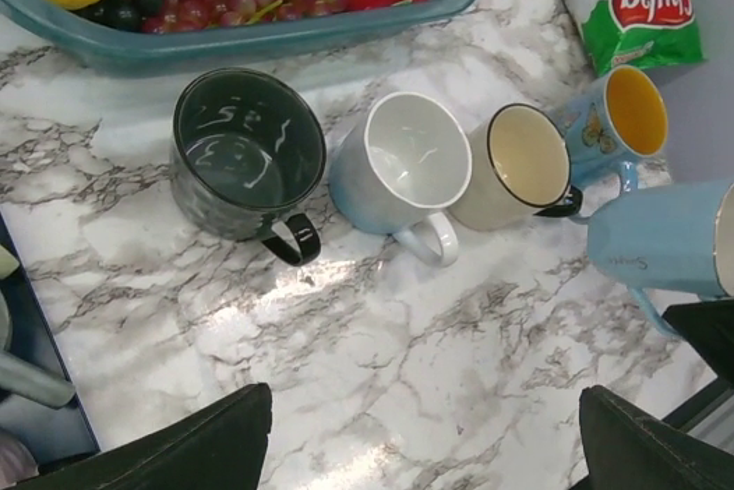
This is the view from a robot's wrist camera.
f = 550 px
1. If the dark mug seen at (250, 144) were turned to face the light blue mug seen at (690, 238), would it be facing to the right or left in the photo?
right
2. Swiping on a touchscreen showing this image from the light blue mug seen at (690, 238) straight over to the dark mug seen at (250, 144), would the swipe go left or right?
left
